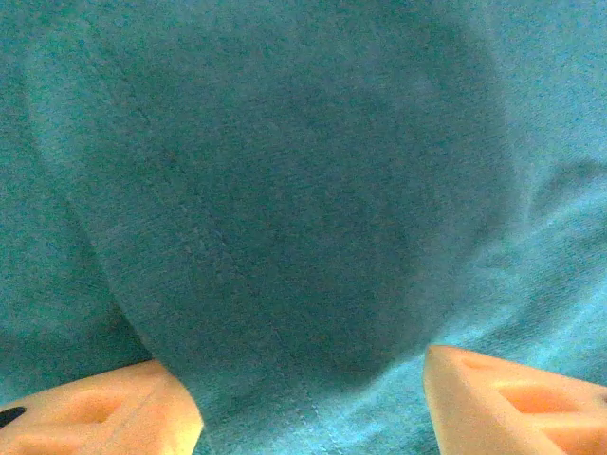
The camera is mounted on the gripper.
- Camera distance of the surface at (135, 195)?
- Approximately 7.6 cm
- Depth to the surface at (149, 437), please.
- Approximately 6.5 cm
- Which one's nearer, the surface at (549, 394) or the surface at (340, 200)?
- The surface at (549, 394)
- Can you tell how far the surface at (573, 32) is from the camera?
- Approximately 9.9 cm
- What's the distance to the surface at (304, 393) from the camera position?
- Approximately 9.1 cm
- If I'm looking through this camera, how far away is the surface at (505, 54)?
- Approximately 9.6 cm
